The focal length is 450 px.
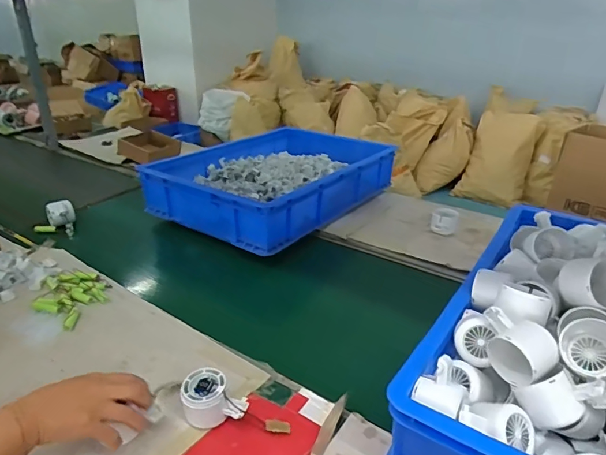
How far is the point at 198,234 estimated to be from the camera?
1007 mm

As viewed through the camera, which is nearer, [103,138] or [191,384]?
[191,384]

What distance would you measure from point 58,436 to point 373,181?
36.62 inches

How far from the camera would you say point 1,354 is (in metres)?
0.69

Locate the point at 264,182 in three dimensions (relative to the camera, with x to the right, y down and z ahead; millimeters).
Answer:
(-96, -112, 1125)

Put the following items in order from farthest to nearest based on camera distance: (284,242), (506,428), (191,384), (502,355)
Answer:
(284,242), (191,384), (502,355), (506,428)

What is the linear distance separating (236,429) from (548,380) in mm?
357

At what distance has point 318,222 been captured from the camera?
104.0 centimetres

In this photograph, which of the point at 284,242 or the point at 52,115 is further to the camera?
the point at 52,115

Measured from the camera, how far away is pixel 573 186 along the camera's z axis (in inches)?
100.47

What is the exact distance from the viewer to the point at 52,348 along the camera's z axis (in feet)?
2.31

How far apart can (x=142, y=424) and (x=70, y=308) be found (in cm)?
31.7

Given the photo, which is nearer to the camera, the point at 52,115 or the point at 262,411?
the point at 262,411

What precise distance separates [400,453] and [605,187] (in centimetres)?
256.2

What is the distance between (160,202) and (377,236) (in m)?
0.51

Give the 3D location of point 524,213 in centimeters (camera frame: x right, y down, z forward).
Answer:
(41.7, -2.6, 84.8)

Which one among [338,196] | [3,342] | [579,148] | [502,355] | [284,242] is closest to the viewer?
[502,355]

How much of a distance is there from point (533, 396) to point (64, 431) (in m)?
0.50

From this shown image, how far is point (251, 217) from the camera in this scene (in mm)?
891

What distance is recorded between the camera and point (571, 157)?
2519 mm

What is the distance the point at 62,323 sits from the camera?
2.442 ft

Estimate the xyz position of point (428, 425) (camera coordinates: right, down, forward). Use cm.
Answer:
(12.5, 19.7, 44.9)

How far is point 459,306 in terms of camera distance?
0.59 metres
